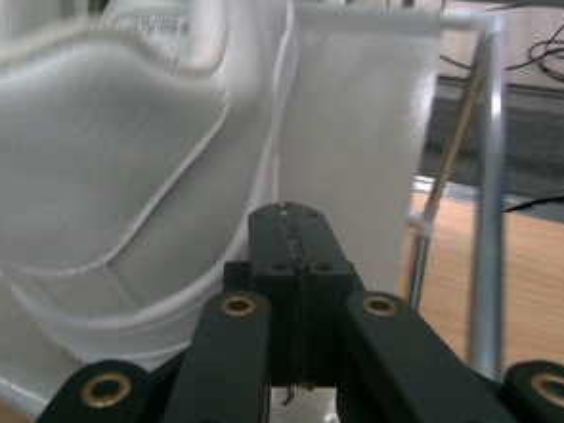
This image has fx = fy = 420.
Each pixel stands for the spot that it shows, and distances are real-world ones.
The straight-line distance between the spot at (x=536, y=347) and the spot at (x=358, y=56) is 24.7 centimetres.
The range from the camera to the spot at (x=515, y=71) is 161.1 centimetres.
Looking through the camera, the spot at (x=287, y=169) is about 18.8 centimetres away.
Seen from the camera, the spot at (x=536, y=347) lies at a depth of 31.6 centimetres.
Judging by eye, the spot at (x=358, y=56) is 23.6 centimetres from the camera.
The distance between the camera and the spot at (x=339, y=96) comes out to 21.5 centimetres.
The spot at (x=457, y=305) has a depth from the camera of 33.8 centimetres.
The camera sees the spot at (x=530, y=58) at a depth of 165.5 centimetres.
